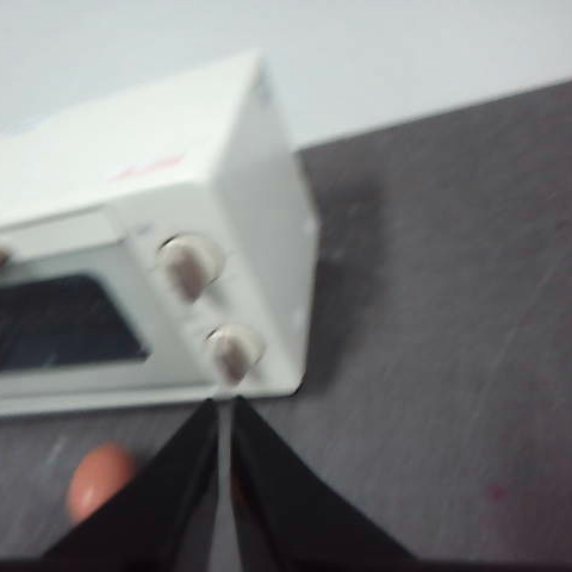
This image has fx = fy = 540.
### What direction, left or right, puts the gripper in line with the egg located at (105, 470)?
left

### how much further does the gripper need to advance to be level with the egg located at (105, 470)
around 19.0 cm

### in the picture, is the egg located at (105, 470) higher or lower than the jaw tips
lower

